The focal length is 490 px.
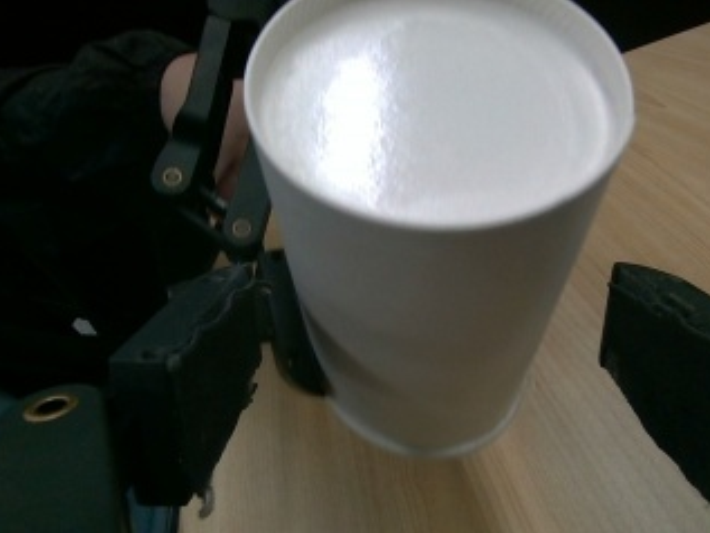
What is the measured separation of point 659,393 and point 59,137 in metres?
0.300

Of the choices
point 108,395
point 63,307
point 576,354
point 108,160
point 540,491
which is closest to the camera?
point 108,395

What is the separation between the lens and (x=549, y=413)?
21.6 centimetres

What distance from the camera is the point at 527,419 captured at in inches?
8.55

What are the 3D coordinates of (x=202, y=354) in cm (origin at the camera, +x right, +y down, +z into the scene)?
(-2.2, 1.3, 7.3)

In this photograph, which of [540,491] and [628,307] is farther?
[540,491]

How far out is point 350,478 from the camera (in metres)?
0.225

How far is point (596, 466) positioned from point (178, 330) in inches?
7.35

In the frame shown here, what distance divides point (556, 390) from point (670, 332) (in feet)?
0.538

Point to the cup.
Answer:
(433, 222)

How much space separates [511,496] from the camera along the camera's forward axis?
195 mm

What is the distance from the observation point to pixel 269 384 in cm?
28.4

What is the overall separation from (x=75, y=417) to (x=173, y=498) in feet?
0.060

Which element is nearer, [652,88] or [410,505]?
[410,505]

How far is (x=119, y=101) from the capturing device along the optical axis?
0.263 metres

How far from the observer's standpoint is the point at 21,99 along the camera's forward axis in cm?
27.4

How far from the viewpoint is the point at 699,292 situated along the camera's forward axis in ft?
0.259

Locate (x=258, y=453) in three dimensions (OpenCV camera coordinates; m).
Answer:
(-0.049, 0.095, 0.251)
